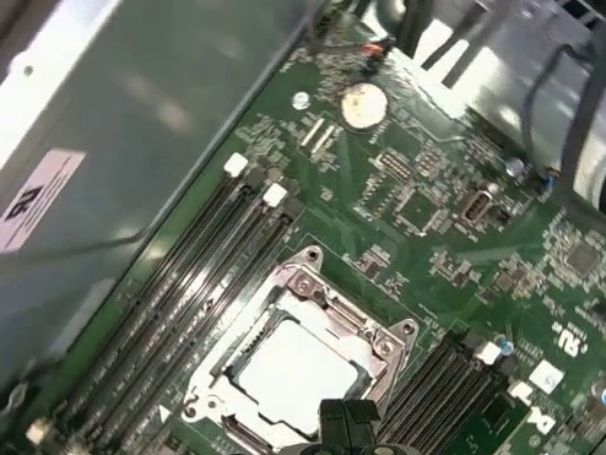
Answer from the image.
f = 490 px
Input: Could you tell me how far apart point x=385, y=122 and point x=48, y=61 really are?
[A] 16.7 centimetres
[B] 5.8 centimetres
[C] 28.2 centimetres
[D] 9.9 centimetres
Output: A
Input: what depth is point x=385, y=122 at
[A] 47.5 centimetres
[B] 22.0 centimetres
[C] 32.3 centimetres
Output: B
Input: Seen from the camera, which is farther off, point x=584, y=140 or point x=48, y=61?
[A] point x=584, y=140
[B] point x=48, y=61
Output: A
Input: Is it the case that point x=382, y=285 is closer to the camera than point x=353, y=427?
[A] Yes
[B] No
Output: B
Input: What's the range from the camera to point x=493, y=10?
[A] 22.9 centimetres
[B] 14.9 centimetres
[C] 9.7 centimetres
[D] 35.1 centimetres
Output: A
